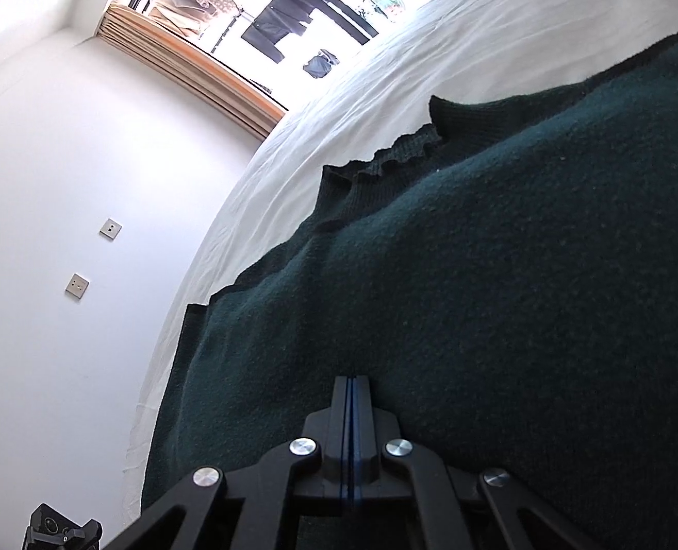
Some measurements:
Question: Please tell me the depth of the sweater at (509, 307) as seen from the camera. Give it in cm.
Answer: About 8.6 cm.

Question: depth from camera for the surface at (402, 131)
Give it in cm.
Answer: About 24.9 cm.

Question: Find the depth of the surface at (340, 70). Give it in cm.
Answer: About 99.9 cm.

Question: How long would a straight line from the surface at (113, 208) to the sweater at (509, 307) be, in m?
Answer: About 1.774 m.

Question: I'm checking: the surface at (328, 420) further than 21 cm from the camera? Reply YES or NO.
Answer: NO.

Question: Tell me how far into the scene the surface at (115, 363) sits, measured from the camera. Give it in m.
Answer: About 1.068 m.

